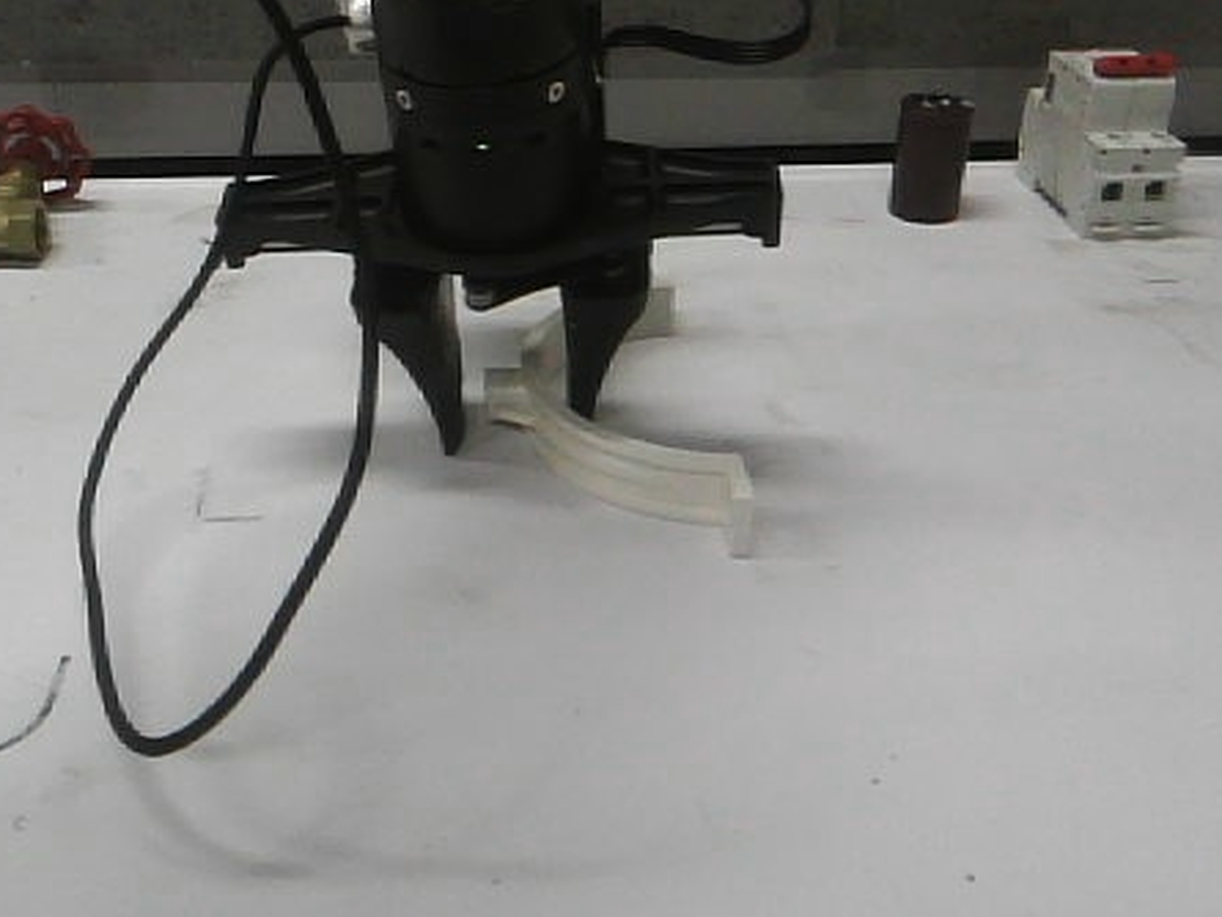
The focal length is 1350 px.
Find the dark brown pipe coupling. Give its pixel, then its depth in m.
(935, 130), 0.574 m
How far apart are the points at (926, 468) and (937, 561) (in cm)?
4.8
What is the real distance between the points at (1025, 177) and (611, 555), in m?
0.344
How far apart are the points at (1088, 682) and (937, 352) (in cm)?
17.1
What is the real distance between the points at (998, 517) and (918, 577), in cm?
4.3
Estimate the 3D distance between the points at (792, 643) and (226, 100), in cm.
40.7
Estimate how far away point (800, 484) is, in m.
0.415
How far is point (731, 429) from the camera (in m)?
0.444
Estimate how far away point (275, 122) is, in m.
0.657
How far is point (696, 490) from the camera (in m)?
0.393
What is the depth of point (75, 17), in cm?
61.9
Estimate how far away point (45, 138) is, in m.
0.597
